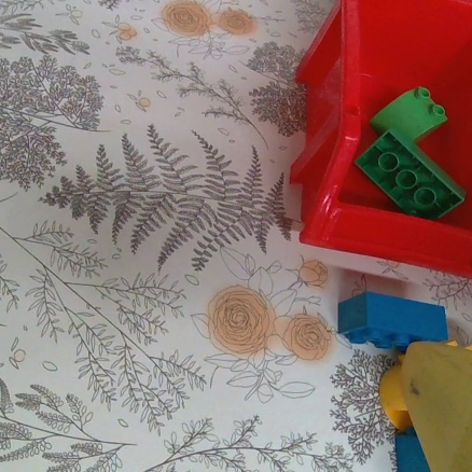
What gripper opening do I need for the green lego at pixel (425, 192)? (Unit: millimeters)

34 mm

